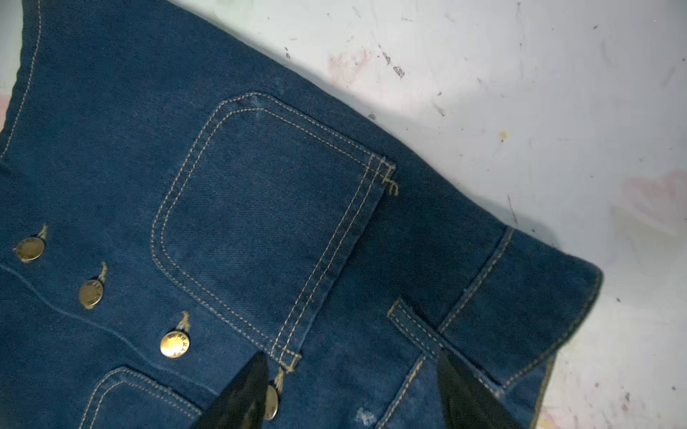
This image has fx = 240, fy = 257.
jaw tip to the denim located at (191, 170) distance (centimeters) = 14.5
